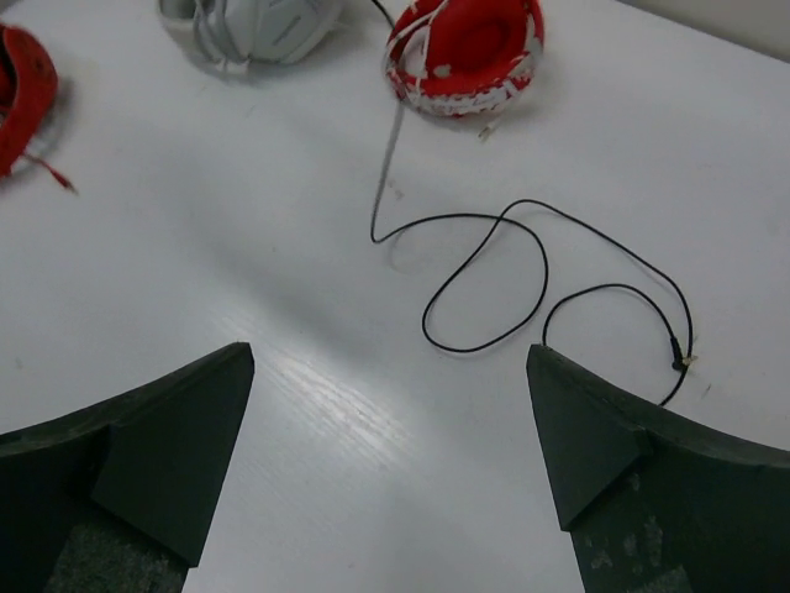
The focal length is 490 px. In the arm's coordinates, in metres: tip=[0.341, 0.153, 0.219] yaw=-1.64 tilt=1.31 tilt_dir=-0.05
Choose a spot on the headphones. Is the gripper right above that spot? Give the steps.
Headphones: pixel (240, 31)
Where the gripper would land: (423, 447)
Offset right in the image ~ -0.160 m
Offset up in the image ~ 0.357 m
Image right, in the arm's axes = (cos(yaw), sin(yaw)) = (cos(-1.64), sin(-1.64)) = (-0.069, -0.998)
Image up, in the arm's axes = (-sin(yaw), cos(yaw)) = (0.998, -0.069)
Move = offset right * image right + offset up * image up = -0.160 * (-0.069, -0.998) + 0.357 * (0.998, -0.069) = (0.367, 0.135) m
New position = tip + move = (0.341, 0.153) + (0.367, 0.135) = (0.708, 0.288) m
Distance to move = sqrt(0.367**2 + 0.135**2) = 0.391 m
Lined up (within 0.02 m)? 0.391 >= 0.02, so no
